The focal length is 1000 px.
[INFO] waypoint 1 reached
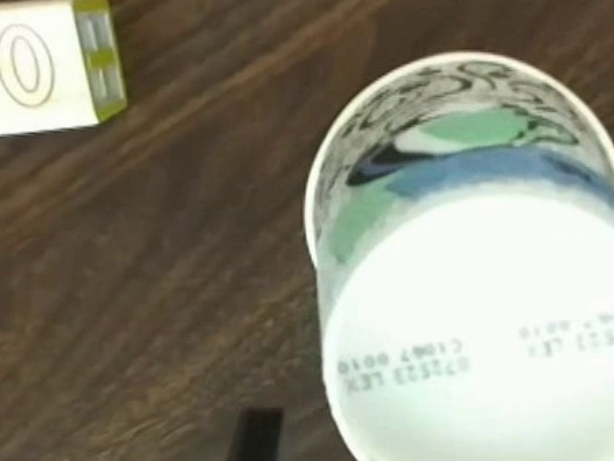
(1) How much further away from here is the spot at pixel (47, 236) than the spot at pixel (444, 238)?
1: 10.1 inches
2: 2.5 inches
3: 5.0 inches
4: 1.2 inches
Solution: 3
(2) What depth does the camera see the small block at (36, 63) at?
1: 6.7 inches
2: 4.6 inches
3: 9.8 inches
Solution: 3
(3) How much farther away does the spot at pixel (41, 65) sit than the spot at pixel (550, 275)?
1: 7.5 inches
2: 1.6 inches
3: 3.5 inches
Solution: 3
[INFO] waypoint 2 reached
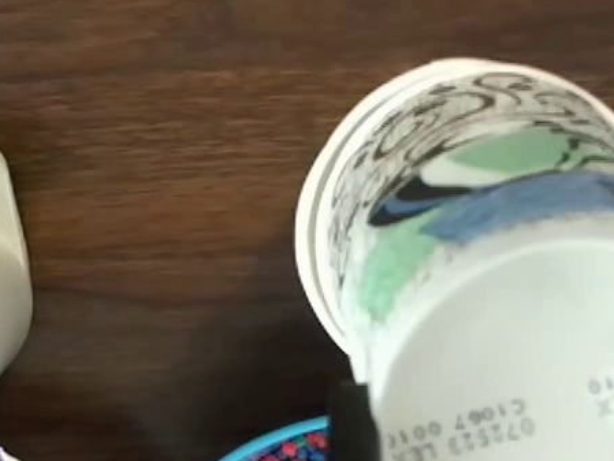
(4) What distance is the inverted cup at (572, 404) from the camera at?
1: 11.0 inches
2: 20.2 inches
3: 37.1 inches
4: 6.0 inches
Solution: 4
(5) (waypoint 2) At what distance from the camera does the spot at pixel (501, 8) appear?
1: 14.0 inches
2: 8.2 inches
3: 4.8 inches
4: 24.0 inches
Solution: 1
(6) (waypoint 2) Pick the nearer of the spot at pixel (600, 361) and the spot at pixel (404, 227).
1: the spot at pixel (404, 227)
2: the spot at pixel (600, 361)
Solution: 2
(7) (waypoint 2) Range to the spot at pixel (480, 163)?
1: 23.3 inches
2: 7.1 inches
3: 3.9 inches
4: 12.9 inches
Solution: 2
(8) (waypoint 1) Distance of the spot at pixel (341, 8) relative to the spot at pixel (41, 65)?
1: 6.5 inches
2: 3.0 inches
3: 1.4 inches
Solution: 2
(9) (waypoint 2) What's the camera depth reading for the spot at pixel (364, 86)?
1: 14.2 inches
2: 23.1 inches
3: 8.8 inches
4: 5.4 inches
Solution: 1
